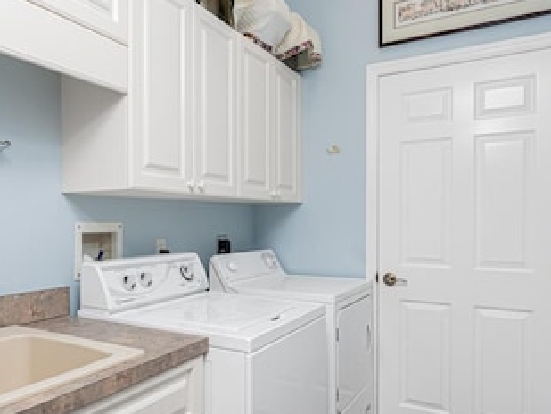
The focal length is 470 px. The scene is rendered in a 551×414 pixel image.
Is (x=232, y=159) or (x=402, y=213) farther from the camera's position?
(x=402, y=213)

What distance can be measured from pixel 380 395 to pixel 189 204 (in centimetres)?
155

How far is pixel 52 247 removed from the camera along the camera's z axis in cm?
170

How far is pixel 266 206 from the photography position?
3.24 metres

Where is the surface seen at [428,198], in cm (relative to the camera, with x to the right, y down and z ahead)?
(81, -5, 280)

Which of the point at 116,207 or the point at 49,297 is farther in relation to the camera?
the point at 116,207

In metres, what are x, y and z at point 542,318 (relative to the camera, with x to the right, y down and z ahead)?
(1.27, 0.54, 2.58)

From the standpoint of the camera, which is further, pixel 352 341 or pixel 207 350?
pixel 352 341

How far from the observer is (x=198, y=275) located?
2.24 m

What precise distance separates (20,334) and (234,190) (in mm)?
1174

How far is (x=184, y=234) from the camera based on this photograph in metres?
2.54

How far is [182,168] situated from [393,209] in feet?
4.70

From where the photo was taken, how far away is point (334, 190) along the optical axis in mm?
3014

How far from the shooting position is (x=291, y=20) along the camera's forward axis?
2713mm

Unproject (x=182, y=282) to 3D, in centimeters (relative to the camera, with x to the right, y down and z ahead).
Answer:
(-43, 35, 212)

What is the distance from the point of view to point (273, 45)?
8.87 feet

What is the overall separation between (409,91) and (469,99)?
0.31 metres

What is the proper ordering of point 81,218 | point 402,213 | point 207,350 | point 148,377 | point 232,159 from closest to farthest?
point 148,377
point 207,350
point 81,218
point 232,159
point 402,213

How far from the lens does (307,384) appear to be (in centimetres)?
187

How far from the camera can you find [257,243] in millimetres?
3285

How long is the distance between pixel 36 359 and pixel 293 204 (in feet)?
6.47

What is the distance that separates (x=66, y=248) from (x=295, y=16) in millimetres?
1839

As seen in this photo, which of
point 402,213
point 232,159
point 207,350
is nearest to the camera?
point 207,350
